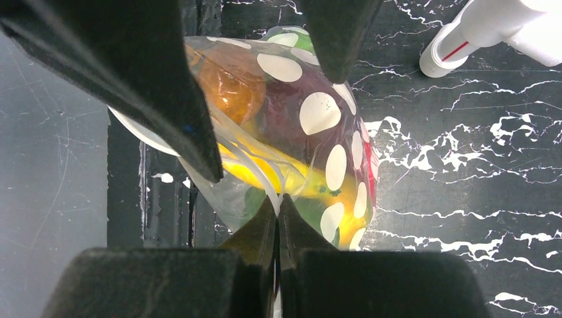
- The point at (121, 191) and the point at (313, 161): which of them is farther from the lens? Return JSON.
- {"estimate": "point at (121, 191)"}
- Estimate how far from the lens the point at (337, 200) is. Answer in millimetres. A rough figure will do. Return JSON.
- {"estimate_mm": 186}
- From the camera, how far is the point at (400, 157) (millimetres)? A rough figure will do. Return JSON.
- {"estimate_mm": 322}
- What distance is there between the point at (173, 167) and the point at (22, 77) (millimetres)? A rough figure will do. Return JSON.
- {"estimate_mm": 258}
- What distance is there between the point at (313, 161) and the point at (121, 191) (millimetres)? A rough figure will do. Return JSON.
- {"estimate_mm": 317}
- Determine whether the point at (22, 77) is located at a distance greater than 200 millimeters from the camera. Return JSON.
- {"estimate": true}
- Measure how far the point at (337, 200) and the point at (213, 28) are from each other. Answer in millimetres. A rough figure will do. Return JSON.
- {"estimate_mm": 279}
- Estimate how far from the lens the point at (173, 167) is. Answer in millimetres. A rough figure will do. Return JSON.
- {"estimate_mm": 371}
